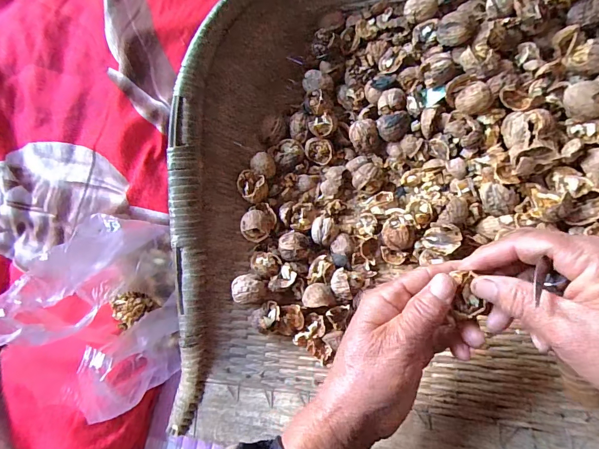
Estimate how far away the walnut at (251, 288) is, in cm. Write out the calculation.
Edges: (230, 288), (267, 288)
Real span ≈ 3.7 cm
Span in the image = 267 - 230 = 37 px
Focal length ≈ 370 px
Distance = focal length · real span / span in the image = 370 · 3.7 / 37 = 37.0 cm
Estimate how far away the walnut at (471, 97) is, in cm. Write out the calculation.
Edges: (454, 99), (493, 99)
Real span ≈ 3.7 cm
Span in the image = 493 - 454 = 39 px
Distance = focal length · real span / span in the image = 370 · 3.7 / 39 = 35.1 cm
